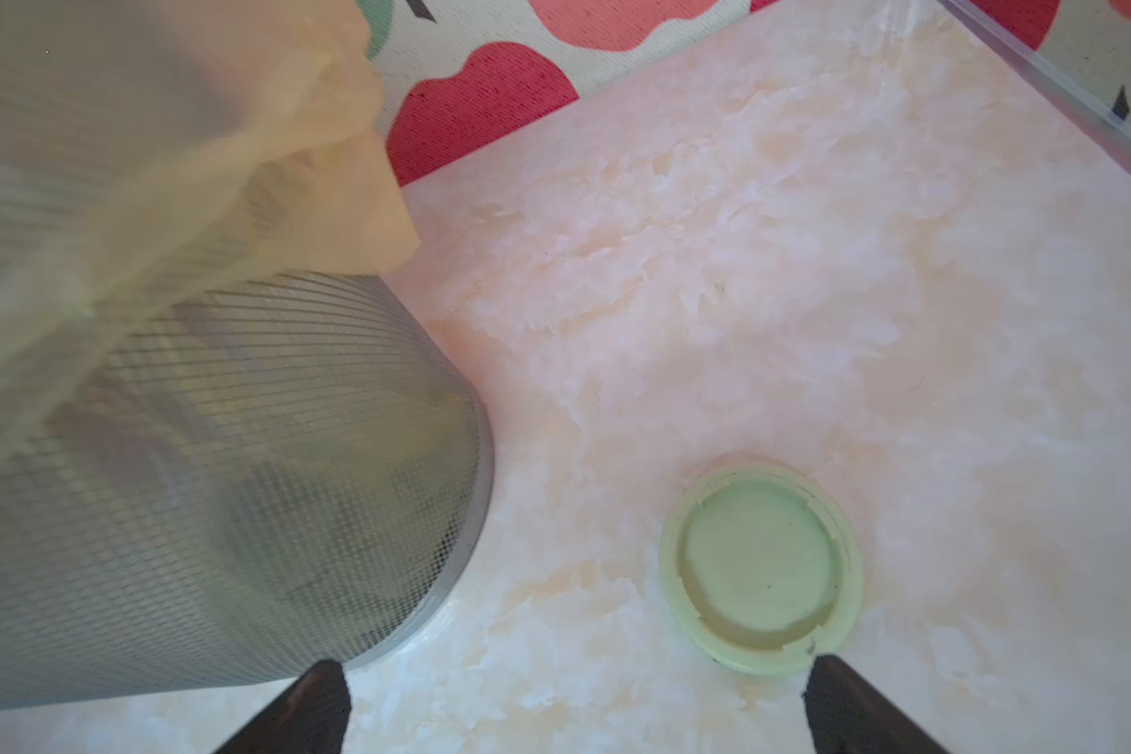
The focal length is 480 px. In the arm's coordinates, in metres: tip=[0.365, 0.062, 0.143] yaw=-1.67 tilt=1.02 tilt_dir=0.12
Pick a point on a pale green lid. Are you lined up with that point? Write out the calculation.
Pale green lid: pixel (761, 569)
Spot straight below the gripper: (673, 697)
Gap right in the picture ≈ 0.043 m
Gap up in the picture ≈ 0.045 m
Picture right, in the arm's axes = (cos(yaw), sin(yaw)) = (cos(-1.67), sin(-1.67)) = (-0.099, -0.995)
Picture up, in the arm's axes = (-sin(yaw), cos(yaw)) = (0.995, -0.099)
Move = gap right * picture right + gap up * picture up = 0.043 * (-0.099, -0.995) + 0.045 * (0.995, -0.099) = (0.041, -0.047) m
New position = tip + move = (0.365, 0.062) + (0.041, -0.047) = (0.406, 0.015) m
Length of the move = sqrt(0.041^2 + (-0.047)^2) = 0.062 m
Lined up (within 0.02 m)? 0.062 >= 0.02, so no
